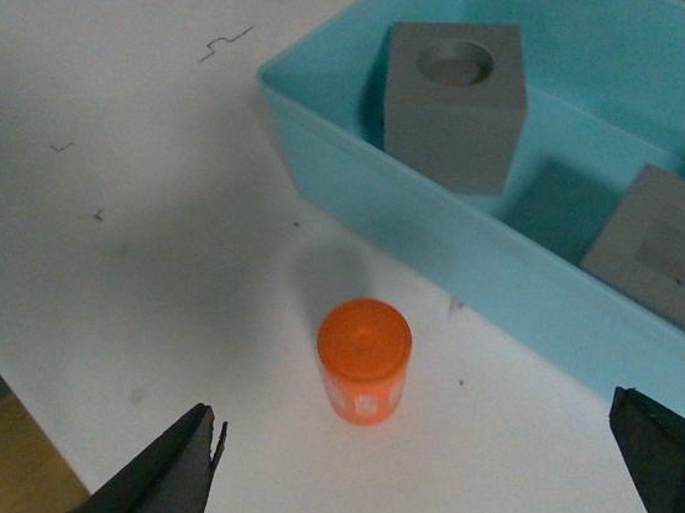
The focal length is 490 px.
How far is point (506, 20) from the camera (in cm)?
40.7
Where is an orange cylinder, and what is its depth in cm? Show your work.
Location: (365, 338)
Endpoints: (320, 361), (408, 361)
Size in the image = 408 - 320 = 88 px
Real size ~ 4.2 cm
Depth = focal length * real size / size in the image = 490 * 4.2 / 88 = 23.4 cm
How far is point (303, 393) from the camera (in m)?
0.311
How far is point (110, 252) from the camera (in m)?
0.359
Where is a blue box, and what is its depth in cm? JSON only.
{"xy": [637, 76], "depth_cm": 36.9}
